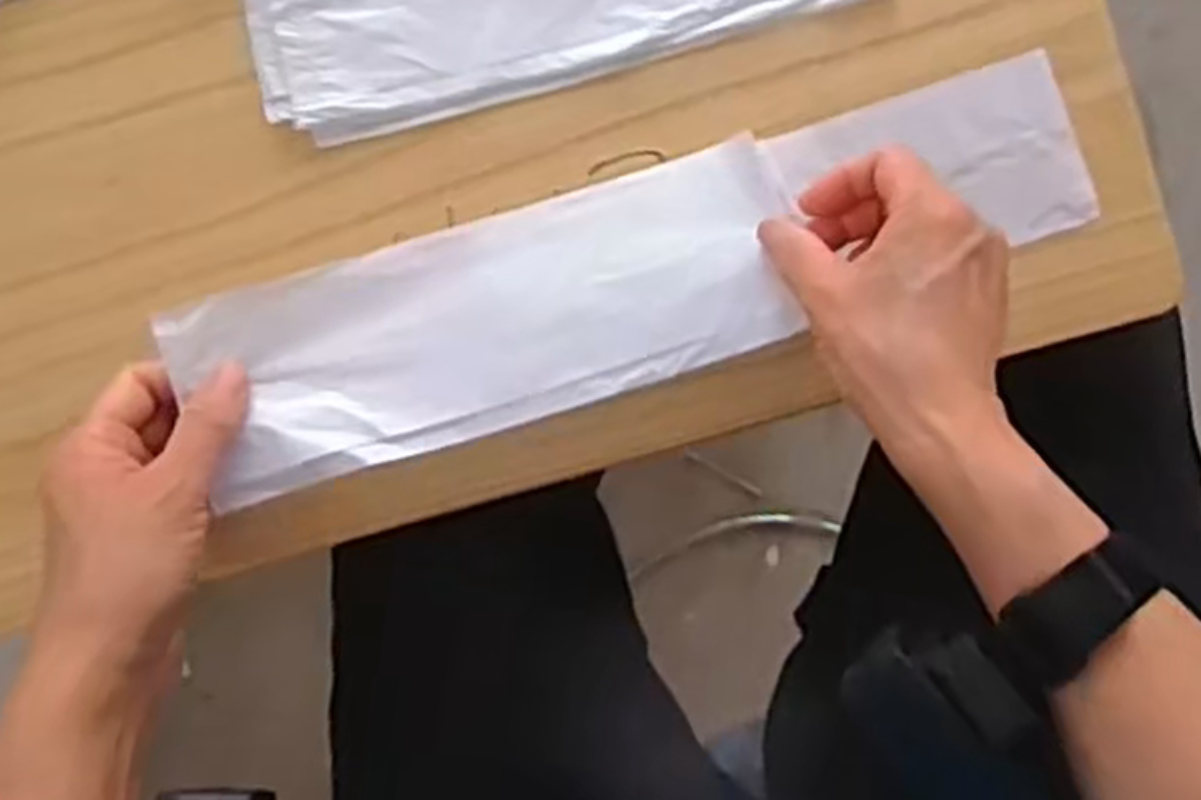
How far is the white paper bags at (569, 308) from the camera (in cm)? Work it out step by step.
Edges: (175, 391), (1069, 117)
Actual size ≈ 37.3 cm
Size in the image = √((1069 − 175)² + (391 − 117)²) = 935 px
Focal length ≈ 1250 px
Distance = focal length × actual size / size in the image = 1250 × 37.3 / 935 = 49.9 cm
